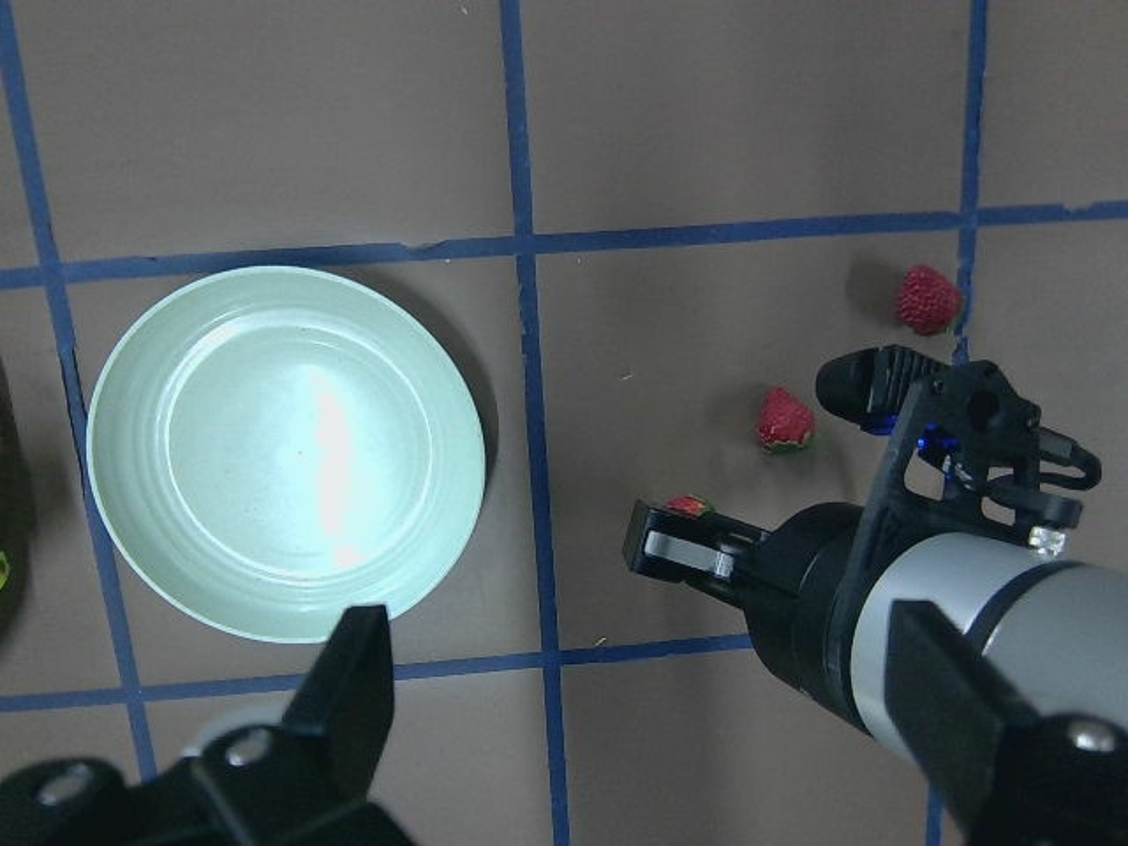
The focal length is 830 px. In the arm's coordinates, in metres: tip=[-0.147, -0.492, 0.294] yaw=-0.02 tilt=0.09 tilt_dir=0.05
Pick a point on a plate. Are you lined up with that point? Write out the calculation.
Plate: at (288, 453)
Where the gripper would land: (561, 384)
Offset right in the image ≈ -0.146 m
Offset up in the image ≈ -0.032 m
Image right, in the arm's axes = (cos(yaw), sin(yaw)) = (cos(-0.02), sin(-0.02)) = (1.000, -0.020)
Image up, in the arm's axes = (-sin(yaw), cos(yaw)) = (0.020, 1.000)
Move = offset right · image right + offset up · image up = -0.146 · (1.000, -0.020) + (-0.032) · (0.020, 1.000) = (-0.147, -0.029) m
Target = tip + move = (-0.147, -0.492) + (-0.147, -0.029) = (-0.294, -0.521) m
Distance to move = √((-0.147)² + (-0.029)²) = 0.150 m
Lined up (within 0.02 m)? 0.150 ≥ 0.02, so no
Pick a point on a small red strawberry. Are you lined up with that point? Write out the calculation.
Small red strawberry: at (929, 304)
Where the gripper would land: (561, 384)
Offset right in the image ≈ 0.190 m
Offset up in the image ≈ 0.041 m
Image right, in the arm's axes = (cos(yaw), sin(yaw)) = (cos(-0.02), sin(-0.02)) = (1.000, -0.020)
Image up, in the arm's axes = (-sin(yaw), cos(yaw)) = (0.020, 1.000)
Move = offset right · image right + offset up · image up = 0.190 · (1.000, -0.020) + 0.041 · (0.020, 1.000) = (0.191, 0.037) m
Target = tip + move = (-0.147, -0.492) + (0.191, 0.037) = (0.044, -0.455) m
Distance to move = √(0.191² + 0.037²) = 0.195 m
Lined up (within 0.02 m)? 0.195 ≥ 0.02, so no
